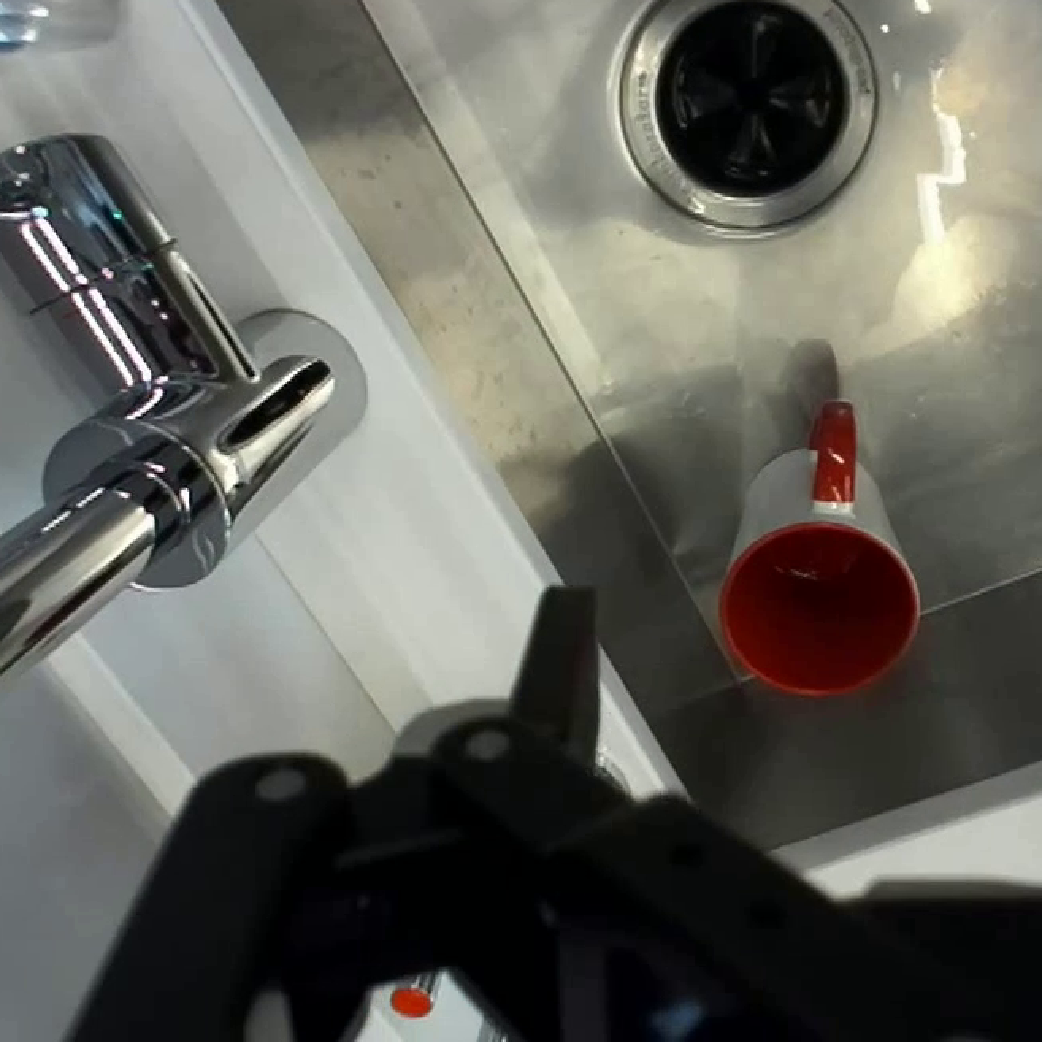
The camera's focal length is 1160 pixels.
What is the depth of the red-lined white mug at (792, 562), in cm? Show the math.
Physical size ≈ 8.2 cm
Endpoints: (722, 588), (891, 528)
Size in pixels = √((891 - 722)² + (588 - 528)²) = 179 px
Distance from the camera = focal length × physical size / size in pixels = 1160 × 8.2 / 179 = 53.1 cm
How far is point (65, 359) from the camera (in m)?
0.348
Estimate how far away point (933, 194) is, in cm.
55.1
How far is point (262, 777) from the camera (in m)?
0.106
